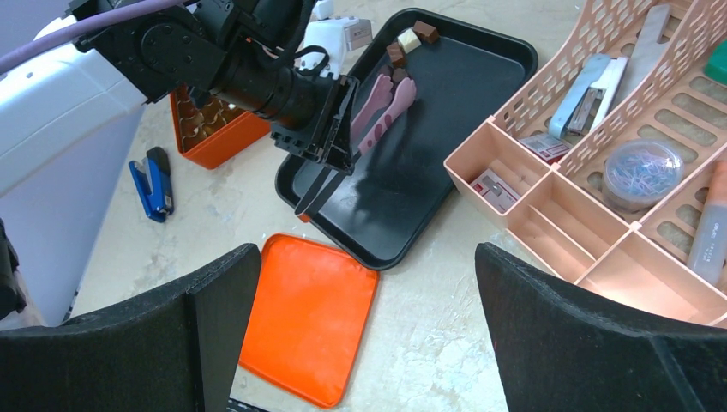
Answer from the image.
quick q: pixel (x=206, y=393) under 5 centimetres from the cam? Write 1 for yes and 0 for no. 0
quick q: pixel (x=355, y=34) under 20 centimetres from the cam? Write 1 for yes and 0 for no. 0
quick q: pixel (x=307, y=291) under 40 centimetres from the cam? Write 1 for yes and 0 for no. 0
